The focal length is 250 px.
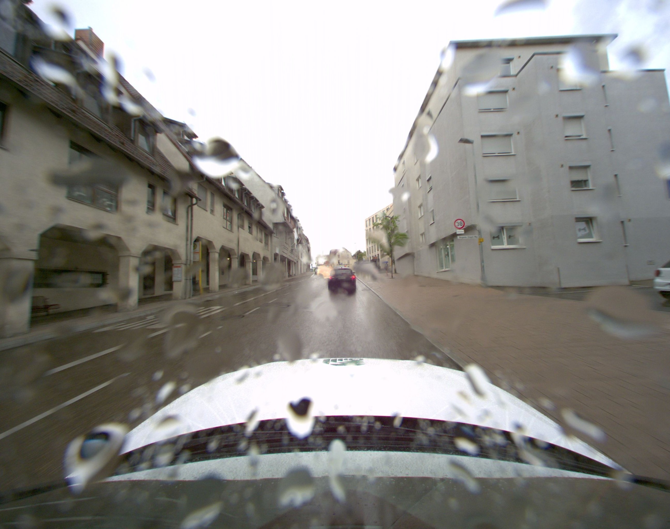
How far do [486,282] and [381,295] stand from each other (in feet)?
20.5

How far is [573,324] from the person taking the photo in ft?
17.9

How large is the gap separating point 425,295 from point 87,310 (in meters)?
14.7

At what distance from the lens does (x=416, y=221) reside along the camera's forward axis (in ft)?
83.0

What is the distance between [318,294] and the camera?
13475 mm

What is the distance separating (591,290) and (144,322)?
60.0ft

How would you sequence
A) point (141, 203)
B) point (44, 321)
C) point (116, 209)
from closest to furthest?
point (44, 321)
point (116, 209)
point (141, 203)

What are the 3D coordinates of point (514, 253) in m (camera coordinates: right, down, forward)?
(9.81, -0.54, 14.06)

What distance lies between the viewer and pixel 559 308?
7.18 m

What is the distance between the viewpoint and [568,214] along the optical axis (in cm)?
1288

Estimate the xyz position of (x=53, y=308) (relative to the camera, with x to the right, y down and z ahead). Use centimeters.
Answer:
(-1071, 167, 937)

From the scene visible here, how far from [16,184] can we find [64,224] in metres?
1.42

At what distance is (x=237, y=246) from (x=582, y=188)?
75.6 ft

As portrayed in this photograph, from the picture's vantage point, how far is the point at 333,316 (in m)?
7.61

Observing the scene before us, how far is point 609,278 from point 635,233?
419 cm

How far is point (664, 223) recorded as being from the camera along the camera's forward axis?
46.6ft

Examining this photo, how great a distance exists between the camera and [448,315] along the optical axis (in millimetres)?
7096

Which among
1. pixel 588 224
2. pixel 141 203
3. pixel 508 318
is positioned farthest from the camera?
pixel 588 224

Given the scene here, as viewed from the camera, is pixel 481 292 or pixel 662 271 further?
pixel 481 292

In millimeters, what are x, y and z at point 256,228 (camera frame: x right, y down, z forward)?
(-8997, -3672, 27217)

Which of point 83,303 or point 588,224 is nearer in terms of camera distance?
point 83,303

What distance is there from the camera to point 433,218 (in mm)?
20655
